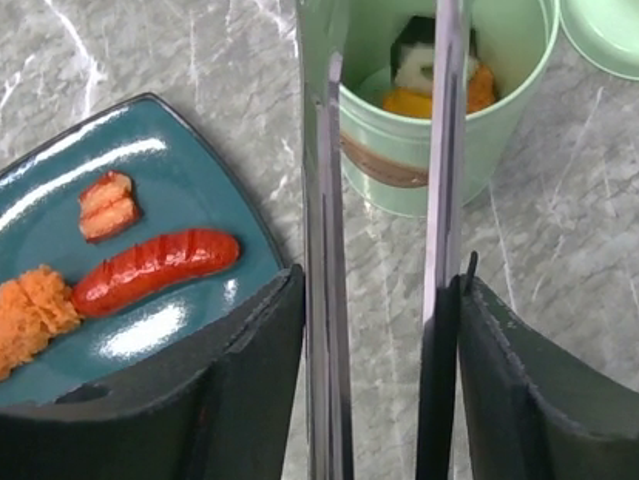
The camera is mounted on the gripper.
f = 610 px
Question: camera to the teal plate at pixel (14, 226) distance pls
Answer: Approx. 35.8 cm.

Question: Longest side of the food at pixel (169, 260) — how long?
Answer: Approx. 9.2 cm.

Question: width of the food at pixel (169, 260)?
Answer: Approx. 2.7 cm.

